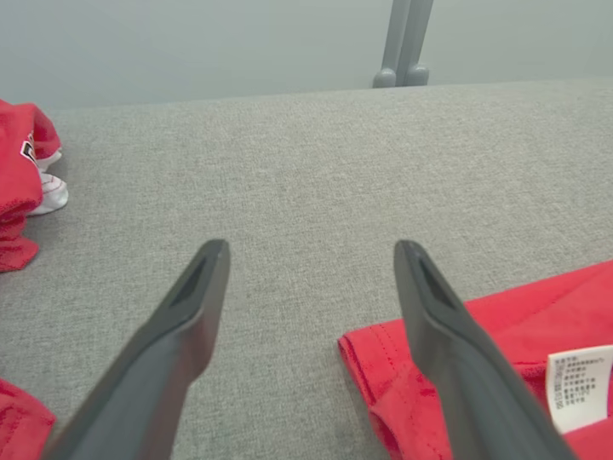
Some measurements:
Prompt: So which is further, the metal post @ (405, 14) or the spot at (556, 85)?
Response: metal post @ (405, 14)

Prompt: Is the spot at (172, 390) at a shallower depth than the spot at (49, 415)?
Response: yes

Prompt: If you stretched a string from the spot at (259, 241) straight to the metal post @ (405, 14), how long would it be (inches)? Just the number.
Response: 22

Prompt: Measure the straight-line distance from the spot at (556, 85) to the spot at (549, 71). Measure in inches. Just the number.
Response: 18

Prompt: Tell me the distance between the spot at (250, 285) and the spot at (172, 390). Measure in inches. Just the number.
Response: 5

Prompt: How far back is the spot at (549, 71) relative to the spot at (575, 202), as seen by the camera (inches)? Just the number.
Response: 21

